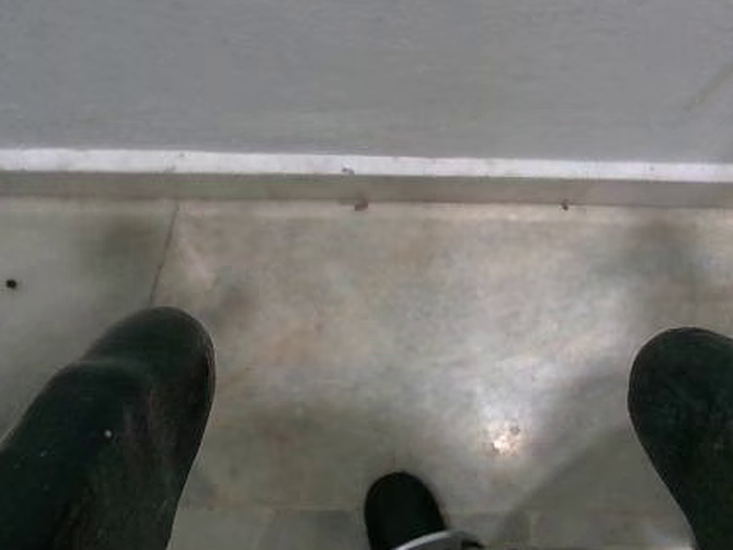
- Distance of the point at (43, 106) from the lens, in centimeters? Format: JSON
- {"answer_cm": 49.6}
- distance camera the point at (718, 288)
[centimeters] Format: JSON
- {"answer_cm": 67.6}
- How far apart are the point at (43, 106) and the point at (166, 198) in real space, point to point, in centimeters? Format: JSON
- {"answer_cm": 19.5}
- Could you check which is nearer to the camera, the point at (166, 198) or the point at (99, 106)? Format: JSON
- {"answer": "point at (99, 106)"}
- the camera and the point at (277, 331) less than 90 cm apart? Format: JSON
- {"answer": true}
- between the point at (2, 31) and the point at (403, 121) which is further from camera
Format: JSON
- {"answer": "point at (403, 121)"}
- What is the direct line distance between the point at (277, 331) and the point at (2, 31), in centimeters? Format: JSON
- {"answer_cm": 35.9}
